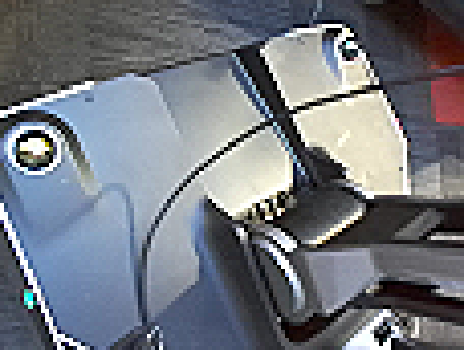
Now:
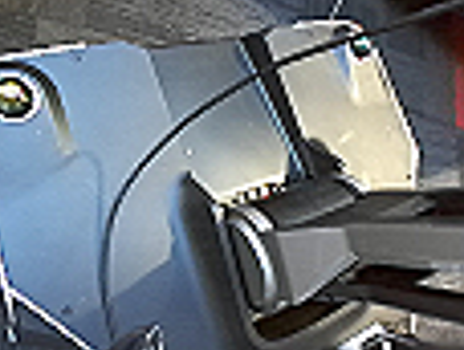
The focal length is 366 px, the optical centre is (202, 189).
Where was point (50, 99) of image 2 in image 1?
[71, 144]
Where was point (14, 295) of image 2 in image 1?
[63, 339]
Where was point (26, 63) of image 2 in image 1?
[41, 109]
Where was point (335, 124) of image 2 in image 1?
[333, 128]
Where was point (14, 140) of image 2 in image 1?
[42, 191]
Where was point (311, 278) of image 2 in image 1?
[340, 293]
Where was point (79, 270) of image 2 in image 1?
[120, 306]
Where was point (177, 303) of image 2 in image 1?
[211, 322]
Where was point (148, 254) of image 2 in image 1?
[180, 280]
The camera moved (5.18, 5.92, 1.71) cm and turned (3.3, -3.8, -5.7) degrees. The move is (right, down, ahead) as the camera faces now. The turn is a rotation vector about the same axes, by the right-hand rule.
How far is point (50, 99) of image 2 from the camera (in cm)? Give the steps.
Same point in image 1: (71, 144)
Lens distortion: small
Corrected for the turn = (71, 144) rotated by (-3.3, 3.8, 5.7) degrees = (102, 155)
Parallax in y = 155 - 99 = 56 px
Pixels from centre = 155 - 189 = -34 px
Depth = (focal length × move down - pixels from centre × move ahead) / parallax = (366 × 5.92 - (-34) × 1.71) / 56 = (2166.72 - (-58.14)) / 56 = 2224.86 / 56 = 39.7 cm
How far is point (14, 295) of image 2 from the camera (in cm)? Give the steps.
Same point in image 1: (63, 339)
Lens distortion: small
Corrected for the turn = (63, 339) rotated by (-3.3, 3.8, 5.7) degrees = (72, 347)
Parallax in x = 72 - 14 = 58 px
Pixels from centre = 72 - 202 = -130 px
Depth = (focal length × move right - pixels from centre × move ahead) / parallax = (366 × 5.18 - (-130) × 1.71) / 58 = (1895.88 - (-222.3)) / 58 = 2118.18 / 58 = 36.5 cm
